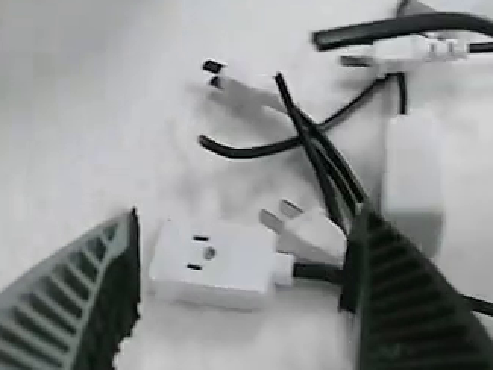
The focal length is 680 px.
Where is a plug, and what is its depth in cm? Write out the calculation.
Position in the image: (220, 266)
Edges: (153, 257), (292, 273)
Apparent span = √((292 - 153)² + (273 - 257)²) = 140 px
Actual span ≈ 5.5 cm
Depth = focal length × actual span / apparent span = 680 × 5.5 / 140 = 26.7 cm
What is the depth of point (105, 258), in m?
0.113
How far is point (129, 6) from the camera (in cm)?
40.5
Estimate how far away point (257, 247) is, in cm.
26.4
